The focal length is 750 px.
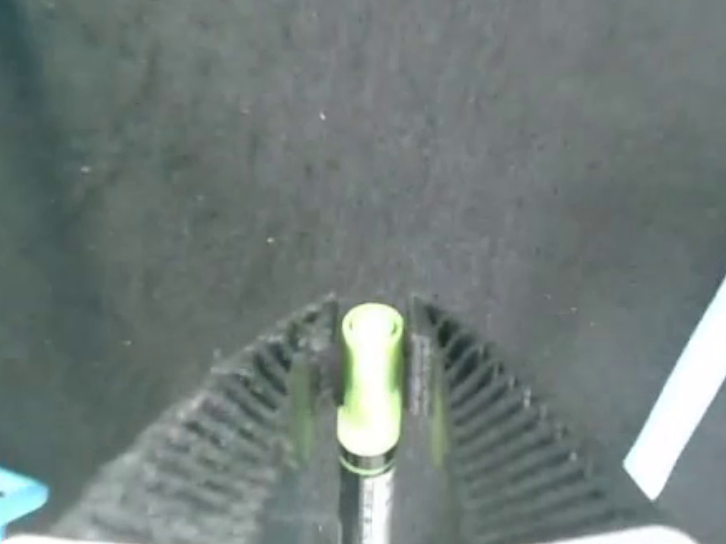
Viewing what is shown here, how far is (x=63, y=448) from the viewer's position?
0.216 m

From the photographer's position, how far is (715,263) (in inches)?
7.60

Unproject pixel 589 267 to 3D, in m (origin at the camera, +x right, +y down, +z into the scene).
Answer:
(0.060, -0.001, 0.196)

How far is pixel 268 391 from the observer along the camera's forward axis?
0.107 meters

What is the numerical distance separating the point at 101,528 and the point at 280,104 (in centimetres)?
12.9

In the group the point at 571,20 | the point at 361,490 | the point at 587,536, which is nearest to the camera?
the point at 587,536

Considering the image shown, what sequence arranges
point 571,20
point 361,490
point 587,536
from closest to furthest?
point 587,536 → point 361,490 → point 571,20

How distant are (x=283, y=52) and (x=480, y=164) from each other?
2.29 inches

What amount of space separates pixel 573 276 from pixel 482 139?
0.145 feet

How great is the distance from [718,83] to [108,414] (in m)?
0.184

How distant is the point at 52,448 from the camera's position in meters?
0.216

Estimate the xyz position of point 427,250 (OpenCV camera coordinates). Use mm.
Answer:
(17, -6, 198)

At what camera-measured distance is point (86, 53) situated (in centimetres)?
19.4

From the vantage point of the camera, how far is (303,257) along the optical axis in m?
0.201

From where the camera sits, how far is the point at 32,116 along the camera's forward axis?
198 millimetres

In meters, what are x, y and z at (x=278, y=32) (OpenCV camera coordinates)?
(-0.021, -0.061, 0.189)

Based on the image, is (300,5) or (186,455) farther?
(300,5)

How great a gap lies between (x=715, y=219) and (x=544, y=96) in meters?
0.055

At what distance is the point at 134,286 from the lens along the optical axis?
206 millimetres

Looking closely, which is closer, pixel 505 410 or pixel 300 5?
pixel 505 410

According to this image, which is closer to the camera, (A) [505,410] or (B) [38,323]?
(A) [505,410]

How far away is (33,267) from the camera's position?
0.676 feet

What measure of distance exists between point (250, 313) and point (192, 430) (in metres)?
0.107
